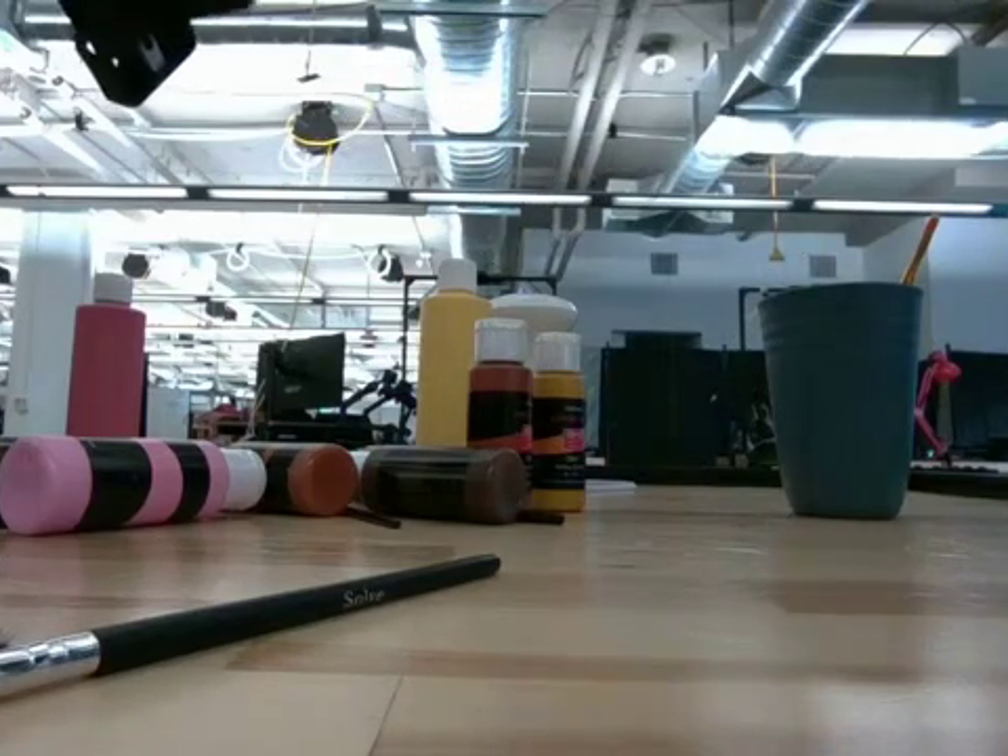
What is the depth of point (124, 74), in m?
0.320
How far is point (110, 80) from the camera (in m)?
0.321
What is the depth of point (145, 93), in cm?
33.5
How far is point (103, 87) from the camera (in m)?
0.329
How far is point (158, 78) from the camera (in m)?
0.339
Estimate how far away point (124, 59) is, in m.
0.337
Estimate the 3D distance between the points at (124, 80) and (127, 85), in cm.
0.2
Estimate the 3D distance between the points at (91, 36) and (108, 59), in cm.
1.1
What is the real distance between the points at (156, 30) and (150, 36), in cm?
1.9
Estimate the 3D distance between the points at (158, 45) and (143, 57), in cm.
1.0
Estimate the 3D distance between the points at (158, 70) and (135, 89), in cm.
1.7
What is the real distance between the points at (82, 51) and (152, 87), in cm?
3.3
